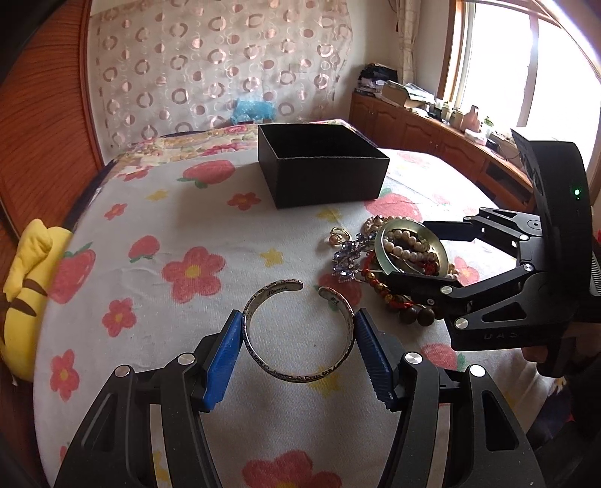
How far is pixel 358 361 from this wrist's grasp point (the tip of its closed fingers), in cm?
5.1

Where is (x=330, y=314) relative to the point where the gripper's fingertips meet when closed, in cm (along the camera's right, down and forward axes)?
(2.2, 0.7, 2.9)

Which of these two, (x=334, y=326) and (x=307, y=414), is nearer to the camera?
(x=307, y=414)

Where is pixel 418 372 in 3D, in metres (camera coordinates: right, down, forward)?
(0.039, 0.039, 0.062)

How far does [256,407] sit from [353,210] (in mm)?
211

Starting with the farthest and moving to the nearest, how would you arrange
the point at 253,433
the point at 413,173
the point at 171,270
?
the point at 413,173 > the point at 171,270 > the point at 253,433

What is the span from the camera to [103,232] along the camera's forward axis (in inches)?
7.74

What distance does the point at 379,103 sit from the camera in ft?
5.22

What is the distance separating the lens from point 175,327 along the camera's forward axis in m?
0.14

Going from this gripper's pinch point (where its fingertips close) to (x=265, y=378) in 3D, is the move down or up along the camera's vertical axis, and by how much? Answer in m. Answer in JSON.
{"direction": "down", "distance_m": 0.040}

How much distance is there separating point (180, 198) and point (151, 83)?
78.35 inches

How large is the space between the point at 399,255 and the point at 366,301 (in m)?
0.05

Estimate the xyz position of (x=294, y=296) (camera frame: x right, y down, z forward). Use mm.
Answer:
(-4, 30, 167)

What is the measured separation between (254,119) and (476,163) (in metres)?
1.71

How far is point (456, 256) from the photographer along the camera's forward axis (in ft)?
0.70

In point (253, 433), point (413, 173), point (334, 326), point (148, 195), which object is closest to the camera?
point (253, 433)

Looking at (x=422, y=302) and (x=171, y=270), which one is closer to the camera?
(x=422, y=302)

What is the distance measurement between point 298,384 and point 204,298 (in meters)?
0.09

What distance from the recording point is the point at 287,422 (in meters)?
0.11

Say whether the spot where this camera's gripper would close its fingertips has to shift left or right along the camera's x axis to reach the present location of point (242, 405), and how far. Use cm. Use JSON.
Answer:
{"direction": "left", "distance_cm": 3.3}

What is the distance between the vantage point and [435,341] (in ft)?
0.48

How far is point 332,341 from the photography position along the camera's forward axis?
14.5 cm

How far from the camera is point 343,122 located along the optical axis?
4.367 feet

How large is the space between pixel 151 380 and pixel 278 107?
2.23 meters

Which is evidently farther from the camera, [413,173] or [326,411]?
[413,173]

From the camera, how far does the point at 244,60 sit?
1388mm

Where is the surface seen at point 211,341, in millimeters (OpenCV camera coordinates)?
(-36, 35, 85)
